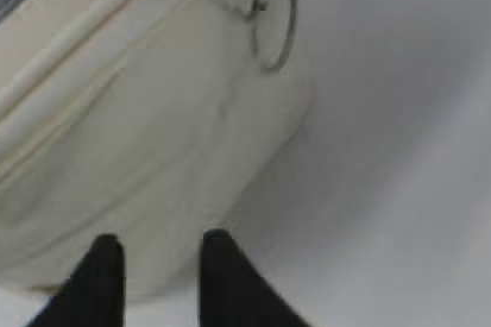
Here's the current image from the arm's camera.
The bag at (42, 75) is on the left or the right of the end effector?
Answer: It's left for the bag at (42, 75).
